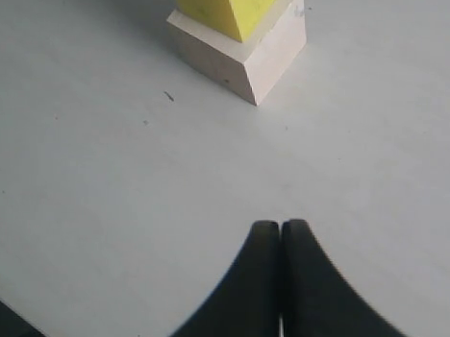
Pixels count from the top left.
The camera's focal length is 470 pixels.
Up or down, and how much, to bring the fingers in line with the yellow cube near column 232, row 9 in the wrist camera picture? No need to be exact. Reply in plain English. Approximately 3 centimetres up.
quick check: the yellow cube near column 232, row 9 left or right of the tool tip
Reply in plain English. My answer: left.
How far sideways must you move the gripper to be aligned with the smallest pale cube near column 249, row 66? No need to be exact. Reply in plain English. Close to 2 centimetres left.
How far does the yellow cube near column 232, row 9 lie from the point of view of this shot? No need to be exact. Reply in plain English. Approximately 32 centimetres.
